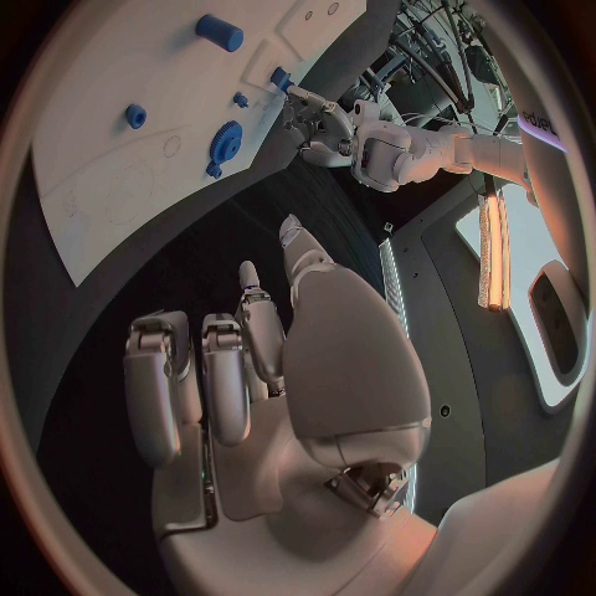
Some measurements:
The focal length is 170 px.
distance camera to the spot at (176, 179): 17 cm
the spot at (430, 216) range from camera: 220 cm
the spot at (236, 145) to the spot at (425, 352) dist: 210 cm
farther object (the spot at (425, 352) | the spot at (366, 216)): the spot at (366, 216)
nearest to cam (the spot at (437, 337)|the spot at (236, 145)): the spot at (236, 145)
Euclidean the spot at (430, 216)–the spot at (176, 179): 339 cm
